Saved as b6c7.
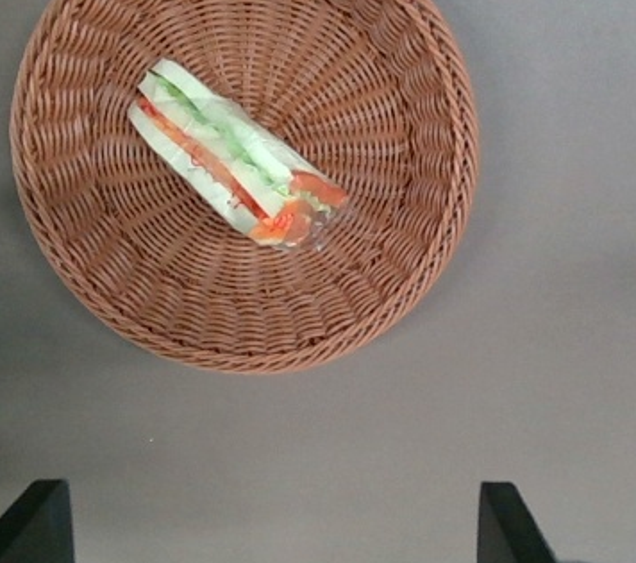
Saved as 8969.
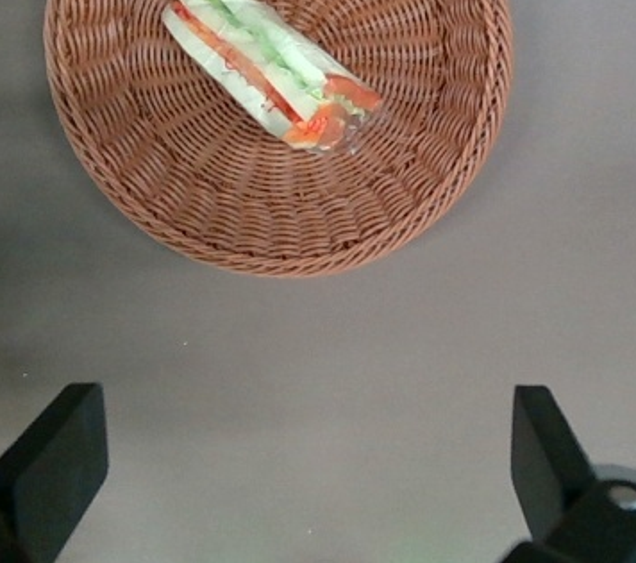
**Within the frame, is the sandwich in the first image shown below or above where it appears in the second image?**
below

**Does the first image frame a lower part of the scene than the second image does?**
no

